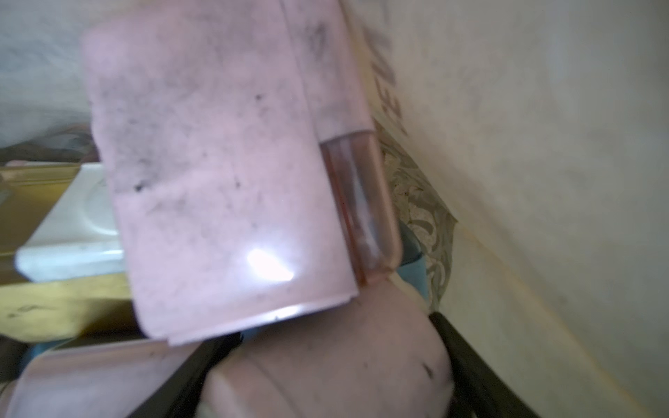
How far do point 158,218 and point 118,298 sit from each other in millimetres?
64

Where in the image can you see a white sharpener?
[72,232]

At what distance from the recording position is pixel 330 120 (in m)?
0.053

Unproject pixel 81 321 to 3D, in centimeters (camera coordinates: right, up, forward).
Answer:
(-9.8, -4.6, 9.4)

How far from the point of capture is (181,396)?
6.8cm

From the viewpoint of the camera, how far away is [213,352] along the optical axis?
0.257 ft

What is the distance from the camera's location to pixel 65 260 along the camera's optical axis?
0.074 metres

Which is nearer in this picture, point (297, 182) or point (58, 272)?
point (297, 182)

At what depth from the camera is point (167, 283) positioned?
0.167ft

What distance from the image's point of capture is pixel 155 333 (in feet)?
0.167

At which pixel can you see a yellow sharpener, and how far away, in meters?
(54,307), 0.086 meters

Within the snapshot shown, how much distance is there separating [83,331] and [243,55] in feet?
0.413

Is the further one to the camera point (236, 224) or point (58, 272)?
point (58, 272)

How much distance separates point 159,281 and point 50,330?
9.3cm

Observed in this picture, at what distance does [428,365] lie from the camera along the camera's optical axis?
0.067 meters

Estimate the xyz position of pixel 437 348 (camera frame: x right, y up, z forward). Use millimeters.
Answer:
(34, -42, 71)

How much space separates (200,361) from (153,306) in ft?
0.120

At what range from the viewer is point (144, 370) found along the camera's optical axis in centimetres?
7.6

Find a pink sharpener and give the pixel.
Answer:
[326, 373]

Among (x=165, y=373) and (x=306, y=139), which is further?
(x=165, y=373)
